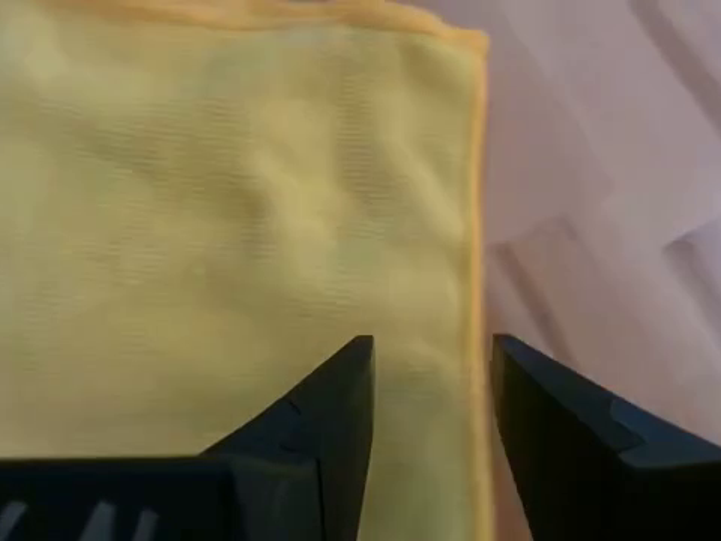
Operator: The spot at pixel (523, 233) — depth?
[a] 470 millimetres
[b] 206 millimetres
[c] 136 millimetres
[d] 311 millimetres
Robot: [c]
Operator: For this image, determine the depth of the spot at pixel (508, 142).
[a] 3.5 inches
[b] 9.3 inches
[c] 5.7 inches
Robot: [c]
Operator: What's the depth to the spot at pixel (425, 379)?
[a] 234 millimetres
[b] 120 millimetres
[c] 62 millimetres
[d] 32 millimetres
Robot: [b]
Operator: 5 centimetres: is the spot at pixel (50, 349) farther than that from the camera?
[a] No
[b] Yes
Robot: [b]
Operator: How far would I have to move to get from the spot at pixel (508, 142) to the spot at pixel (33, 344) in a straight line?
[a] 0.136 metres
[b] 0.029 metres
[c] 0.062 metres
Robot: [a]
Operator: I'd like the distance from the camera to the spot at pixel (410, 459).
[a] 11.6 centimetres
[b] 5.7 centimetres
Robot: [a]
